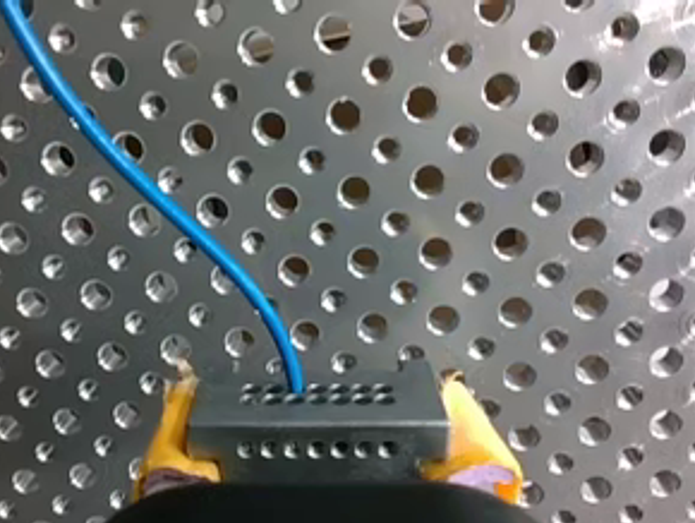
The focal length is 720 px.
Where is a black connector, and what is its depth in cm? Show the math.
Pixel: (322, 437)
Opposite edges: (190, 436), (443, 417)
Span in pixels = √((443 - 190)² + (436 - 417)²) = 254 px
Physical span ≈ 4.0 cm
Depth = focal length · physical span / span in pixels = 720 · 4.0 / 254 = 11.3 cm
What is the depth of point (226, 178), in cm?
20.0
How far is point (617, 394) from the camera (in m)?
0.211
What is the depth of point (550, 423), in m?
0.216
